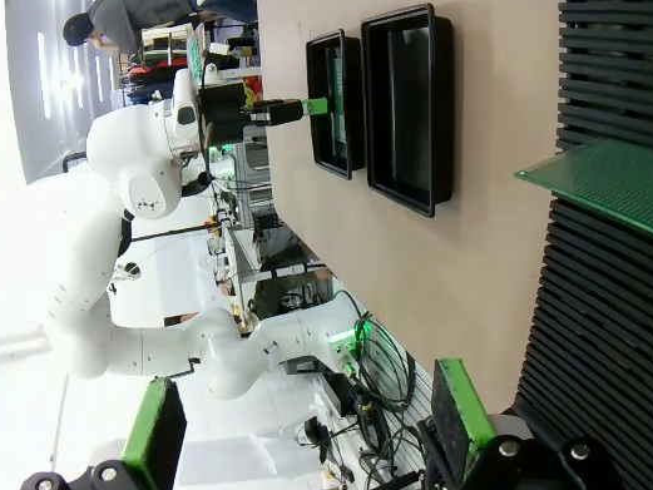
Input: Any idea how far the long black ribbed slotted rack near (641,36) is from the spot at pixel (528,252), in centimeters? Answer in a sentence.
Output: Going straight from the long black ribbed slotted rack near (641,36) to the spot at pixel (528,252) covers 18.9 centimeters.
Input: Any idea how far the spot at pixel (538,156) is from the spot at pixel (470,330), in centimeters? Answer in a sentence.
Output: Going straight from the spot at pixel (538,156) to the spot at pixel (470,330) covers 19.2 centimeters.
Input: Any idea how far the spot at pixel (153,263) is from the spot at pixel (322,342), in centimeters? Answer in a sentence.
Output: Going straight from the spot at pixel (153,263) to the spot at pixel (322,342) covers 201.3 centimeters.
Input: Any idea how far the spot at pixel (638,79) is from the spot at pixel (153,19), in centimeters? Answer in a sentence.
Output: Going straight from the spot at pixel (638,79) to the spot at pixel (153,19) covers 266.6 centimeters.
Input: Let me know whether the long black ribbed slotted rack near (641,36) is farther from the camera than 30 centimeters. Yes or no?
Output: no
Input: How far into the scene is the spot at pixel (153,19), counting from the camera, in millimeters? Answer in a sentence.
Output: Along the camera's viewing axis, the spot at pixel (153,19) is 2260 millimeters out.
